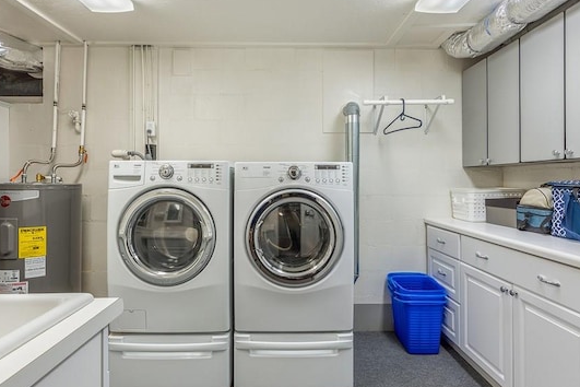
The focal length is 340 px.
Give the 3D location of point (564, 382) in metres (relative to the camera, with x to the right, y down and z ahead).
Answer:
(1.15, 0.79, 1.49)

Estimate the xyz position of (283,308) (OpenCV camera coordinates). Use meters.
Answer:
(-0.04, 0.68, 2.04)

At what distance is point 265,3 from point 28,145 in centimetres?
222

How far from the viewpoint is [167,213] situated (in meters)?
2.07

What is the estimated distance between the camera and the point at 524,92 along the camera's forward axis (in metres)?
2.22

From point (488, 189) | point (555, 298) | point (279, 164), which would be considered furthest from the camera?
point (488, 189)

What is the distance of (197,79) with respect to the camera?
2826 mm

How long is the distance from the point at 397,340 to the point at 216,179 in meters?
1.90

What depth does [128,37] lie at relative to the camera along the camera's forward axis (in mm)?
2655

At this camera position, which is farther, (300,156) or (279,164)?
(300,156)

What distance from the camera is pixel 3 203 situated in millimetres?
2203

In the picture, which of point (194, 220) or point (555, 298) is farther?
point (194, 220)

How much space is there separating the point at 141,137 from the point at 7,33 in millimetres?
1140

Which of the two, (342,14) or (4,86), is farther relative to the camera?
(4,86)

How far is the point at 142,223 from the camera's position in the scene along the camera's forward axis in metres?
2.06

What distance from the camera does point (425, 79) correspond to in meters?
2.91

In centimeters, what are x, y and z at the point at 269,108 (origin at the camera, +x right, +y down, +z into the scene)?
(-18, -71, 286)

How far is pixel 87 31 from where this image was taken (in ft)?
8.30

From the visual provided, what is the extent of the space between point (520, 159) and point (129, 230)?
98.9 inches

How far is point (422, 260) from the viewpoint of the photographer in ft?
9.55

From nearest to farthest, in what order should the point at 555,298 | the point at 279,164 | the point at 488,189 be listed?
1. the point at 555,298
2. the point at 279,164
3. the point at 488,189

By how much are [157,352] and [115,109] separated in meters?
1.93

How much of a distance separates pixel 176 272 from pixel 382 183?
1.80m
